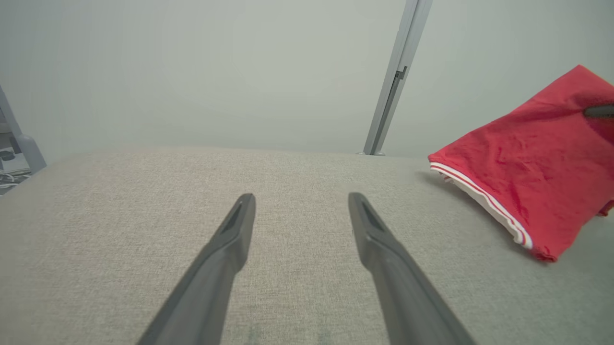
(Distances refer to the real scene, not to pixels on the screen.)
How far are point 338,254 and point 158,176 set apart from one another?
24.6cm

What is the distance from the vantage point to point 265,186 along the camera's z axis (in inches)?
11.78

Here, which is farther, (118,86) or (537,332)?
(118,86)

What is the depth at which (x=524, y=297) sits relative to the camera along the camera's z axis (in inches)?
7.88

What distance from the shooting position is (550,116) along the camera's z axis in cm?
27.3

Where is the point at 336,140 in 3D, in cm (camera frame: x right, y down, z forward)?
(8.6, -13.0, 71.1)

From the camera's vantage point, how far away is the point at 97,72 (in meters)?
0.525

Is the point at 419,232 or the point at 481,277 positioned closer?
the point at 481,277

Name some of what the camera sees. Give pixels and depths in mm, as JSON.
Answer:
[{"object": "grey metal post", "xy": [396, 81], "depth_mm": 667}, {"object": "plain pale grey wall", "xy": [216, 63], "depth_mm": 554}]

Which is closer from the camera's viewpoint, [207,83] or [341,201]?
[341,201]

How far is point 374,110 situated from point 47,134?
2.933ft

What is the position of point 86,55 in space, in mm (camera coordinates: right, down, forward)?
(-502, -290, 504)

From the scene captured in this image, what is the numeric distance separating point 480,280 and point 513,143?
197mm

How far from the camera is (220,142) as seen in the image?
2.150 ft

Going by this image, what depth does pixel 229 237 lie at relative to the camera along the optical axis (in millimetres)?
78

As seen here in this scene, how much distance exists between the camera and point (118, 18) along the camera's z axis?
47.8 cm

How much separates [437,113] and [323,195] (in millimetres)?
631

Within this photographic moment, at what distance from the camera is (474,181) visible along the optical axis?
0.313 m
